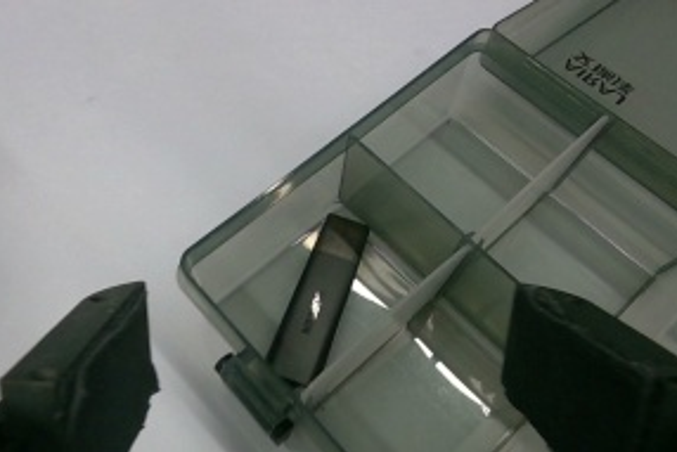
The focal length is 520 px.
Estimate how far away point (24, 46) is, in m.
0.221
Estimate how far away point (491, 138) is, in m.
0.201
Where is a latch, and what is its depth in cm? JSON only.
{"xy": [256, 396], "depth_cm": 13.1}
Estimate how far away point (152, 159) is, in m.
0.199
